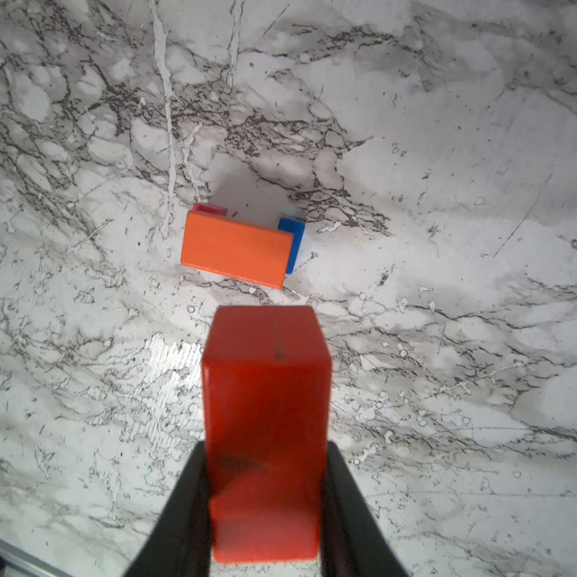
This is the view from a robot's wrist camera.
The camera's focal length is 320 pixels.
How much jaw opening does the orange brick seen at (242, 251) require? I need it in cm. ~2.9cm
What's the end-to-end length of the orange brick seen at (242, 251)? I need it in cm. ~5.9cm
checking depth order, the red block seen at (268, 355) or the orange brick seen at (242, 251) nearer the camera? the red block
